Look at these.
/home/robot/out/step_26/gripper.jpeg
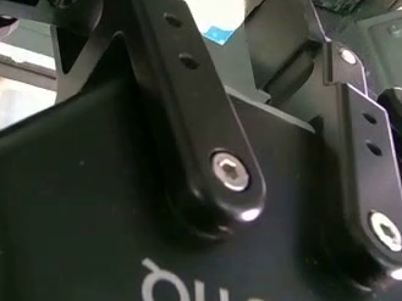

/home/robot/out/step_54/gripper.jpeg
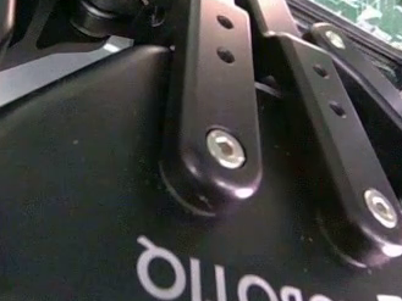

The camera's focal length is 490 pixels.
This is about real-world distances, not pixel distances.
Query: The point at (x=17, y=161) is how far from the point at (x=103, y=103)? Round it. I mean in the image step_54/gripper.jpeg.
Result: 0.02 metres
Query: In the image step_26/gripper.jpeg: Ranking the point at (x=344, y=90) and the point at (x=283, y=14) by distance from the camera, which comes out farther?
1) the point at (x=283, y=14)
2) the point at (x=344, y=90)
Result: 1) the point at (x=283, y=14)
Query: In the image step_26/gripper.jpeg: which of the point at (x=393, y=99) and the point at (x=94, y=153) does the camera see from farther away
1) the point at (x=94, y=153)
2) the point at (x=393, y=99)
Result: 2) the point at (x=393, y=99)
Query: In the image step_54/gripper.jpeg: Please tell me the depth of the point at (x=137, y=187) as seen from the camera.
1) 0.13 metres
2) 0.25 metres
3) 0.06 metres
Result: 3) 0.06 metres
